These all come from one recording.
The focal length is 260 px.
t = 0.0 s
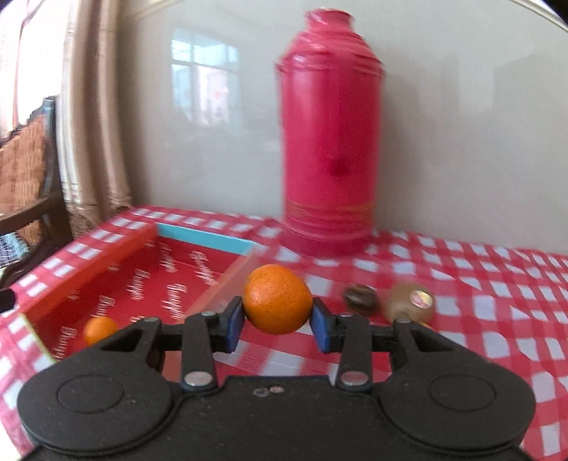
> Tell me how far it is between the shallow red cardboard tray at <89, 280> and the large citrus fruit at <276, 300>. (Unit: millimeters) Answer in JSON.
{"answer_mm": 263}
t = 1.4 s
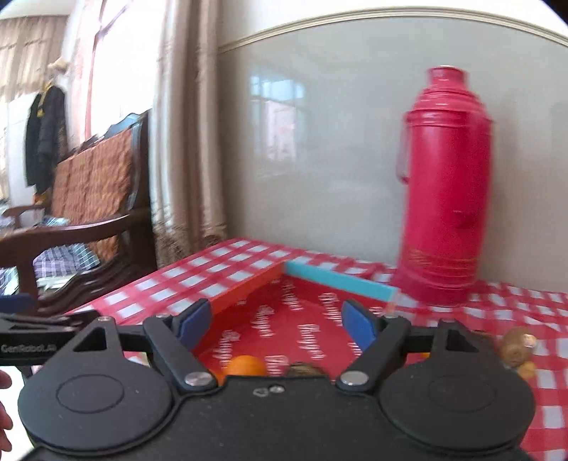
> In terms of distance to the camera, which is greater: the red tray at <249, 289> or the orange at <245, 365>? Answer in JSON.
{"answer": "red tray"}
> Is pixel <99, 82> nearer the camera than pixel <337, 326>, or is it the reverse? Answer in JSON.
{"answer": "pixel <337, 326>"}
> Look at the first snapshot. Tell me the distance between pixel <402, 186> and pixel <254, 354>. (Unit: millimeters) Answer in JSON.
{"answer_mm": 382}
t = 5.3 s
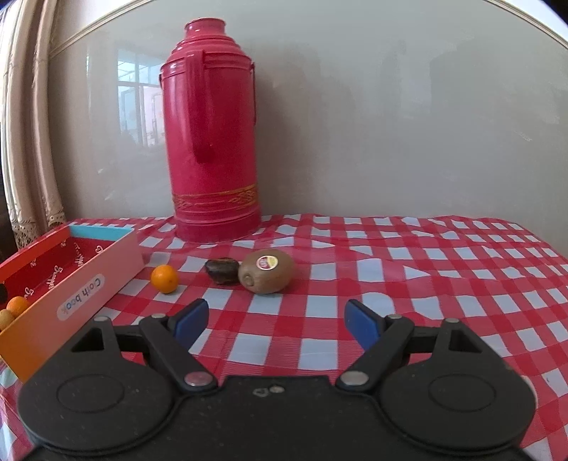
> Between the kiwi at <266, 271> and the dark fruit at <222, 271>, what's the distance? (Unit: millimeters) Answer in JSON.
{"answer_mm": 57}
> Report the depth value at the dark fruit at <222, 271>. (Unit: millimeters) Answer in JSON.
{"answer_mm": 282}
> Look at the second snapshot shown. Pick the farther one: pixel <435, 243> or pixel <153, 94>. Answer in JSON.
{"answer": "pixel <153, 94>"}
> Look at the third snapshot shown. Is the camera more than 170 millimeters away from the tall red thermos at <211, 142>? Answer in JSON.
{"answer": true}
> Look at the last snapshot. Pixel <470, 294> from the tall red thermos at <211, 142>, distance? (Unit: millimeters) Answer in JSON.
{"answer_mm": 375}
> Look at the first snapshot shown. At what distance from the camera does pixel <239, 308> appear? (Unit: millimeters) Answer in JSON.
{"answer_mm": 119}
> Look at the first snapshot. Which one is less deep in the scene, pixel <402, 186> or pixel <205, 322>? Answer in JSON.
{"answer": "pixel <205, 322>"}
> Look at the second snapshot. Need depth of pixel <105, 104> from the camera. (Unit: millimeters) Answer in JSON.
{"answer_mm": 1228}
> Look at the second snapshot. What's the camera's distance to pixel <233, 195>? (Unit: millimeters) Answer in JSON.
{"answer_mm": 709}
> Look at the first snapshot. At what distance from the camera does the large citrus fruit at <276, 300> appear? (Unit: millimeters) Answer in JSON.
{"answer_mm": 117}
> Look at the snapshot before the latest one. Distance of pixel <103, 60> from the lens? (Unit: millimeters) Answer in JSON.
{"answer_mm": 1203}
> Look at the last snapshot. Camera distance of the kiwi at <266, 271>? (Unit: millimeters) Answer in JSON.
{"answer_mm": 253}
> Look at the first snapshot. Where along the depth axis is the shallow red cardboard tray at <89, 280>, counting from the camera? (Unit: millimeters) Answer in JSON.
{"answer_mm": 254}
